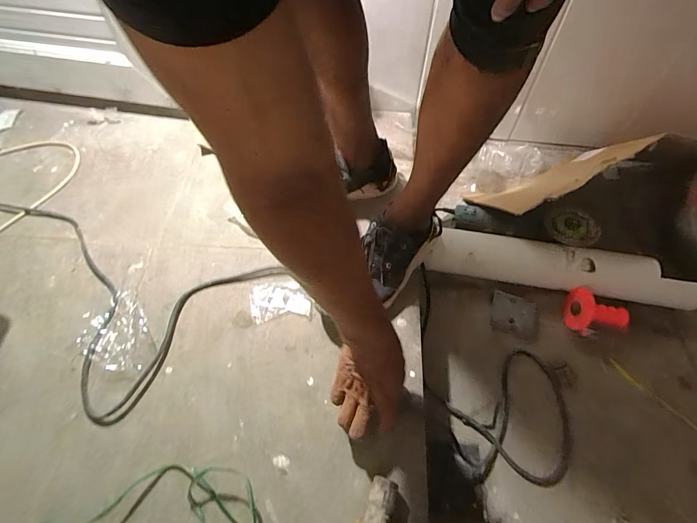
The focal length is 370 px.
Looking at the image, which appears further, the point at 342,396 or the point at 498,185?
the point at 498,185

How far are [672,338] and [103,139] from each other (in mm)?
1305

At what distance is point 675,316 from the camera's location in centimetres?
71.5

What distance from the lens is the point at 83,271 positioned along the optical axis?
0.687 m

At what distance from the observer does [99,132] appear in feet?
2.998

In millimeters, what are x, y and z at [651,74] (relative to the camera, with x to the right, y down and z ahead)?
(651, -402, 797)

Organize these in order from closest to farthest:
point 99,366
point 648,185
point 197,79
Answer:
point 197,79
point 99,366
point 648,185

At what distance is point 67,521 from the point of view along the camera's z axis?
0.455 metres

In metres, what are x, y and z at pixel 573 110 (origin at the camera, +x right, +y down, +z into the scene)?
(0.549, -0.368, 0.905)

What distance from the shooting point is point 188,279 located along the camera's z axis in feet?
2.194

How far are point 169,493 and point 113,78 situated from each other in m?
0.935

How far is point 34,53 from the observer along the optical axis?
889mm

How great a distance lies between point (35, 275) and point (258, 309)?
0.427 metres

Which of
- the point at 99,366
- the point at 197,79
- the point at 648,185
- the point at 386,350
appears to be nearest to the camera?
the point at 197,79

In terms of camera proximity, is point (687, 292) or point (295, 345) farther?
point (687, 292)

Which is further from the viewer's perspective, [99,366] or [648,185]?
[648,185]

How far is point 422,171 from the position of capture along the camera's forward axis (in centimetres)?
54.2

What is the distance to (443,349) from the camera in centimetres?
68.7

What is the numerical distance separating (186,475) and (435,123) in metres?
0.578

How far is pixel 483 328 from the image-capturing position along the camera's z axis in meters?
0.710

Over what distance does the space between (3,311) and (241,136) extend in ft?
2.217

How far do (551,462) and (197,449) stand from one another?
1.764 ft

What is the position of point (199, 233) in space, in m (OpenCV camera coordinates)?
(-0.296, -0.055, 0.736)
